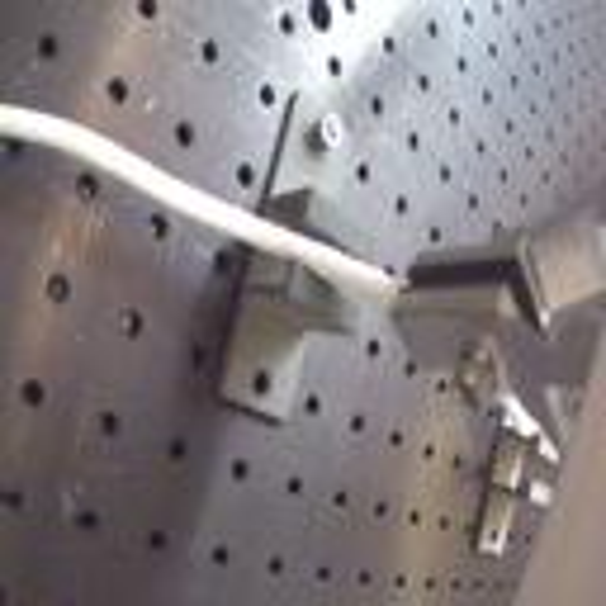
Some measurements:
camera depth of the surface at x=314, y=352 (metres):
0.190
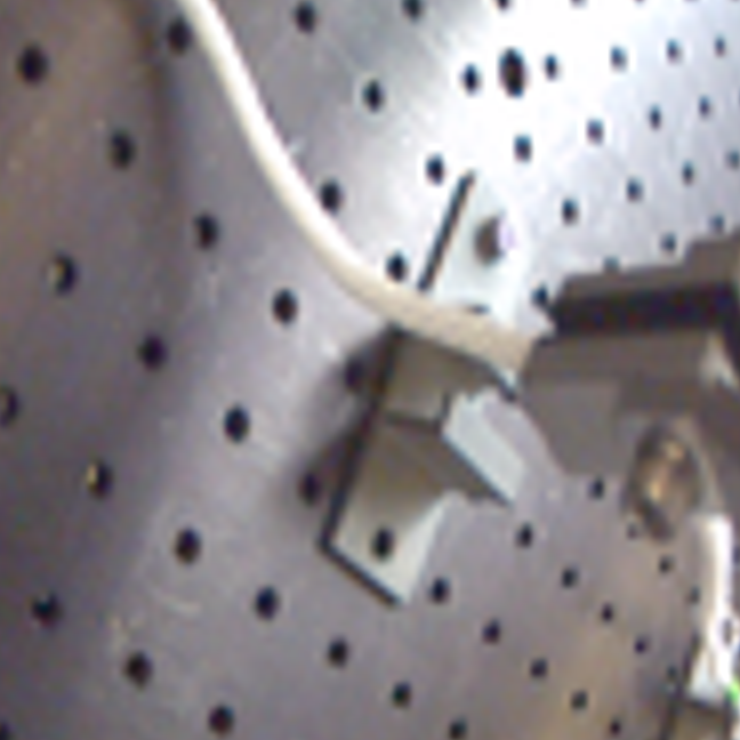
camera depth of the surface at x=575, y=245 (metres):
0.266
